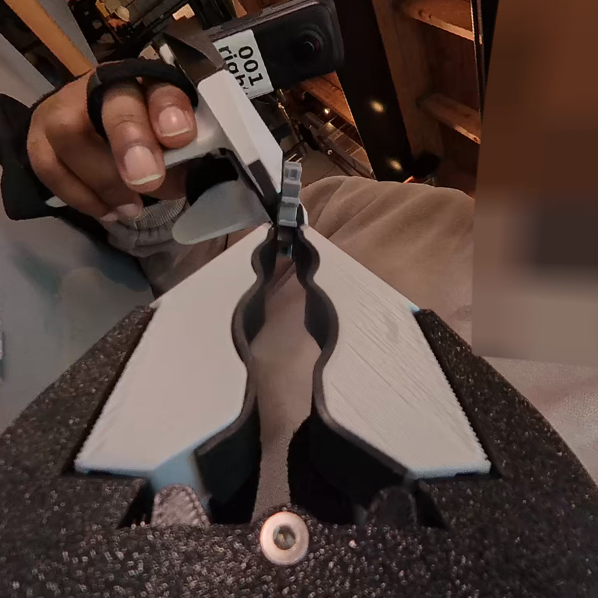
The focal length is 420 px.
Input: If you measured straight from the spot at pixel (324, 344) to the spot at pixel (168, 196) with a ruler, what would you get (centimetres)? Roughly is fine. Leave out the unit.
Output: 18
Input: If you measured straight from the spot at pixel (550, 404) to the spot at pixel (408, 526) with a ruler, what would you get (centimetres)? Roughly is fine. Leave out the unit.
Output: 23
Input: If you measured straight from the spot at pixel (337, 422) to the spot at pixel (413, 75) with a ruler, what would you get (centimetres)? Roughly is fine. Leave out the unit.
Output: 535
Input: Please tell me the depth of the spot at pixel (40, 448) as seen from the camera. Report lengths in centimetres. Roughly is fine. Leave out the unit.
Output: 7
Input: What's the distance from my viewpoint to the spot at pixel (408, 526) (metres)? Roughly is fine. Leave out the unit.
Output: 0.06
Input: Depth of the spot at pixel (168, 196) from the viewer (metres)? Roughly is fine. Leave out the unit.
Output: 0.24
